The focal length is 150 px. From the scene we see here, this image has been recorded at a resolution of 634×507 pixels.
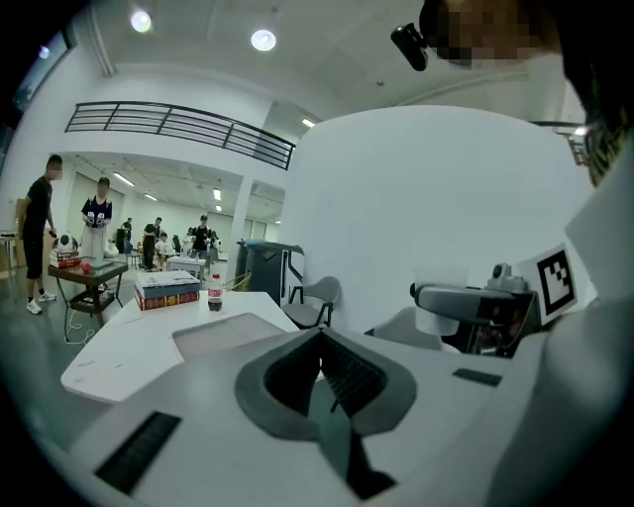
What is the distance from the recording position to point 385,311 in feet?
3.621

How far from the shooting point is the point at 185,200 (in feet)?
14.602

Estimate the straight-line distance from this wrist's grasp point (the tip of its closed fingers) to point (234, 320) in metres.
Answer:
0.526

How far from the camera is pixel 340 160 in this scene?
1820 mm

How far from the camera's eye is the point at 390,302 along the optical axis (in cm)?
108.4

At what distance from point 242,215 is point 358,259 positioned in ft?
8.242

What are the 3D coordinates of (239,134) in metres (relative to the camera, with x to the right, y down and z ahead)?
(-1.780, -2.757, 2.626)

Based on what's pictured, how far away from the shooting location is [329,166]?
78.90 inches

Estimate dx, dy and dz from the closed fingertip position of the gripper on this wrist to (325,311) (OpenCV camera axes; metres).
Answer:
(0.067, 0.497, 1.300)

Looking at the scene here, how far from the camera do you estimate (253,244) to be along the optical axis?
5.240ft

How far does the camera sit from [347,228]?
1.571m

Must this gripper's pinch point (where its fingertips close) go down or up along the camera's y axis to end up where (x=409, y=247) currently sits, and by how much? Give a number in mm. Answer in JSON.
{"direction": "up", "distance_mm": 115}

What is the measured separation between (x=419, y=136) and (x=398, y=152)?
0.802 feet

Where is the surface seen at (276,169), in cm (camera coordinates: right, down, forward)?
(-92.2, -193.7, 306.2)

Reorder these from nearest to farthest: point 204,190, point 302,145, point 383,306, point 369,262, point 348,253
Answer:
point 383,306 → point 369,262 → point 348,253 → point 302,145 → point 204,190

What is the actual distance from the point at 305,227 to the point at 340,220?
733mm

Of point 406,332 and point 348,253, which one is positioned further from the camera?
point 348,253

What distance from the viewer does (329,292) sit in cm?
152.5

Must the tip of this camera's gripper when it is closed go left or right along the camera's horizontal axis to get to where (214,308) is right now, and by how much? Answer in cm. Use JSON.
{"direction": "left", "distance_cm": 44.5}

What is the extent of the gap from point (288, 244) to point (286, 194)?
1.233 m

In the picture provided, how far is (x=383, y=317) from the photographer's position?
1109 mm

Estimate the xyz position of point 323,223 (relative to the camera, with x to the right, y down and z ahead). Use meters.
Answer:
(0.074, -0.414, 1.911)

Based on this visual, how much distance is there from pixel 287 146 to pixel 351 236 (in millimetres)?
3333

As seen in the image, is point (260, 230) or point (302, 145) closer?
point (302, 145)

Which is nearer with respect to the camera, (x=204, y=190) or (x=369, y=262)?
(x=369, y=262)

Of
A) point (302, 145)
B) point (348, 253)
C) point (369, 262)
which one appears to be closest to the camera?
point (369, 262)

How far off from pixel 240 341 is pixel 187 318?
0.259 metres
